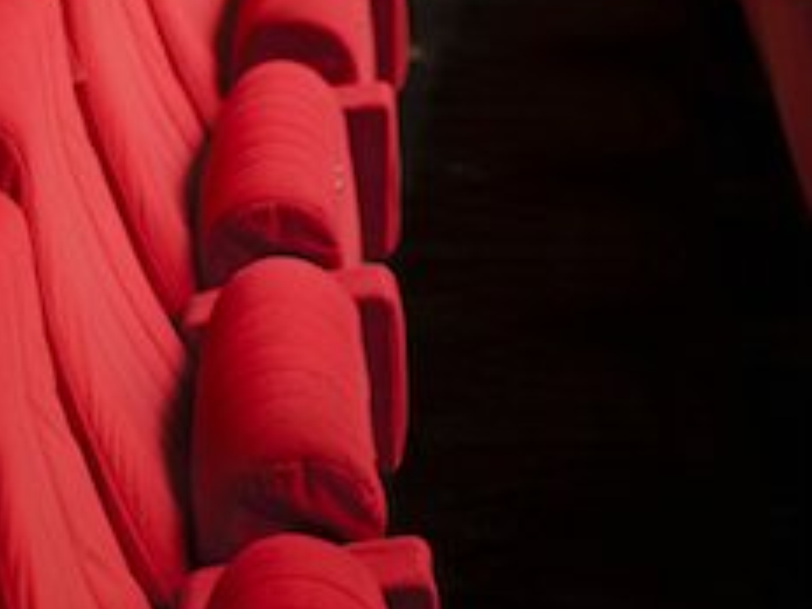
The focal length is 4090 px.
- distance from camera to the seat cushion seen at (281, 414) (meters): 4.6
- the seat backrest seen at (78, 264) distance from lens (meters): 4.6
